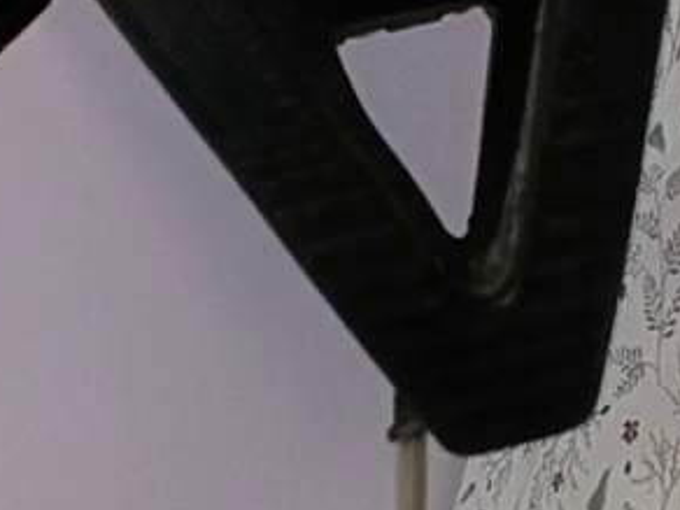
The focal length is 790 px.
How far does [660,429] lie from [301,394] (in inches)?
12.67

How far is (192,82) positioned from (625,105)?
3.8 centimetres

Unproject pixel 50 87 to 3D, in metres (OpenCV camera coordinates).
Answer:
(-0.259, -0.145, 0.665)

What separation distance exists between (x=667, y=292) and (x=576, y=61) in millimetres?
447

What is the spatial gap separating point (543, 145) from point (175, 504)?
61.5cm

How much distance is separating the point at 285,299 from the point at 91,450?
0.208m

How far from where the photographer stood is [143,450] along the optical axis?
0.626 meters

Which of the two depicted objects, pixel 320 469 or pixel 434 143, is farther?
pixel 434 143

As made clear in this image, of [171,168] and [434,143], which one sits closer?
[171,168]

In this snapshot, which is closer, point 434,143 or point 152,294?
point 152,294

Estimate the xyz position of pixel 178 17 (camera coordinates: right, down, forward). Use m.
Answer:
(-0.014, -0.020, 0.064)

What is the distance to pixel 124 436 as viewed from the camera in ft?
2.049

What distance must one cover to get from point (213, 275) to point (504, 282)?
61.0 centimetres

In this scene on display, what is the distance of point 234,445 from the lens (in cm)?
64.5

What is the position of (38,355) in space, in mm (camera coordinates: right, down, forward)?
(-248, 83, 620)

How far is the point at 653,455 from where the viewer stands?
0.430m

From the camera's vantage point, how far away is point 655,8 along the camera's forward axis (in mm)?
63

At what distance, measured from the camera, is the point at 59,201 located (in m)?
0.649

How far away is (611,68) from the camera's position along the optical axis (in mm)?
65

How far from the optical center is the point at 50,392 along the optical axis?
617 mm

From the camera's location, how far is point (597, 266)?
71 millimetres
